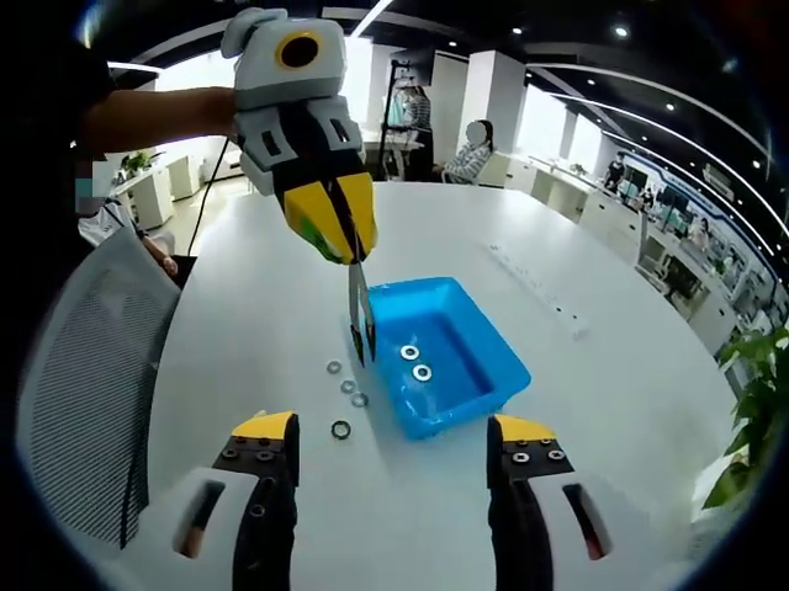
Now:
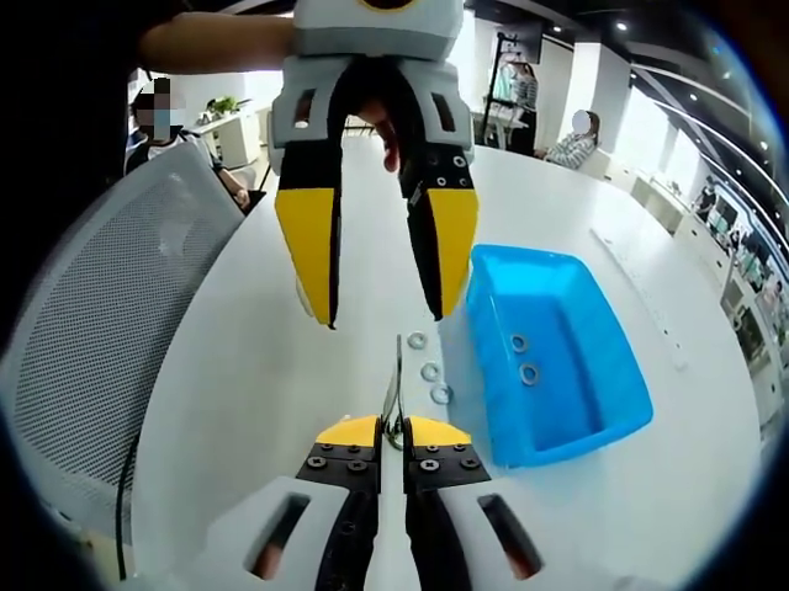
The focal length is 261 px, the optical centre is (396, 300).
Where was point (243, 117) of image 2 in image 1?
[155, 173]
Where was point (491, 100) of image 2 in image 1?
[386, 128]
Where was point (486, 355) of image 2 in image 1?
[383, 366]
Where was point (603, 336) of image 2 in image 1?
[479, 332]
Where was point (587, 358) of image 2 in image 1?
[472, 351]
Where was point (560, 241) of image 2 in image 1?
[445, 261]
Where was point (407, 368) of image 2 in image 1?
[328, 387]
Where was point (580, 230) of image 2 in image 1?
[465, 245]
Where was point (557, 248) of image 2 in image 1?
[438, 269]
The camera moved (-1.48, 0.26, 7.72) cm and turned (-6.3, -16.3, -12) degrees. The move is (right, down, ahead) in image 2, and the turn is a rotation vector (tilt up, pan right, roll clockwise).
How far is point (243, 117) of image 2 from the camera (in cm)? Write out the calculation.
Same point in image 1: (155, 173)
Lens distortion: too large to triangulate
Estimated depth ≈ 213.2 cm
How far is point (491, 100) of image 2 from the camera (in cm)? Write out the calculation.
Same point in image 1: (386, 128)
Lens distortion: too large to triangulate
Estimated depth ≈ 130.2 cm
